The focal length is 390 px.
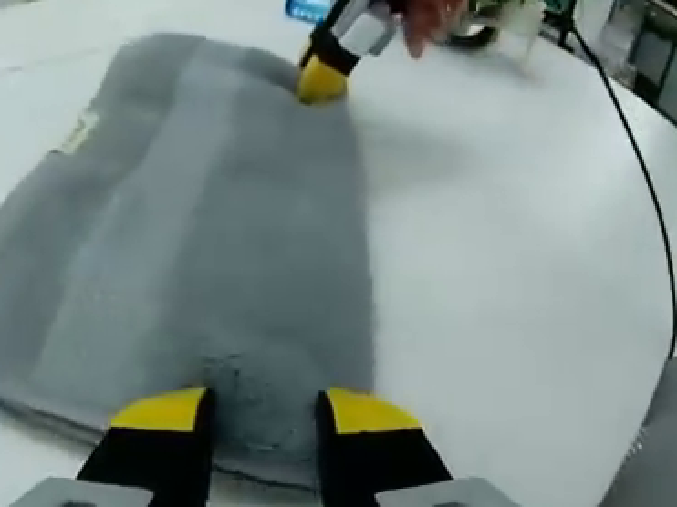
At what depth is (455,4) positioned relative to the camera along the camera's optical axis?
0.219 metres

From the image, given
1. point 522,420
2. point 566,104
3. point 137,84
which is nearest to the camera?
point 522,420

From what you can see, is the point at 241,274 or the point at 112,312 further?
the point at 241,274

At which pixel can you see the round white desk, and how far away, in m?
(517, 261), 0.222 m

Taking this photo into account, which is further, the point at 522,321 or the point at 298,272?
the point at 522,321

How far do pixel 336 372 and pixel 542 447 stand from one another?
103 mm

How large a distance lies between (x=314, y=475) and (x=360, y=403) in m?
0.032

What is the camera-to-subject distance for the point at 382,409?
0.103m

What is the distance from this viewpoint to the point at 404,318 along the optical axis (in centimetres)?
17.4

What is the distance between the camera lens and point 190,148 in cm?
19.9

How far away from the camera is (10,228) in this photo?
0.429ft

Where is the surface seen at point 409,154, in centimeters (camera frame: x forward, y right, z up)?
(28.3, 5.5, 7.3)

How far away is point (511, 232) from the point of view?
0.242m

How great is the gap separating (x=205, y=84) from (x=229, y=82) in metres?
0.018

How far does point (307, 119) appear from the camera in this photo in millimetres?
258

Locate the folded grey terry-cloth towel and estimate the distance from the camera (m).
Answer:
[181,245], 0.154 m

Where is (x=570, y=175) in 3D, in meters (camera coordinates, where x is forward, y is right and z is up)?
(0.343, 0.244, 0.074)

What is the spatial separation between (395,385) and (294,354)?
0.043 m

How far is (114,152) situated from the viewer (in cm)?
18.5
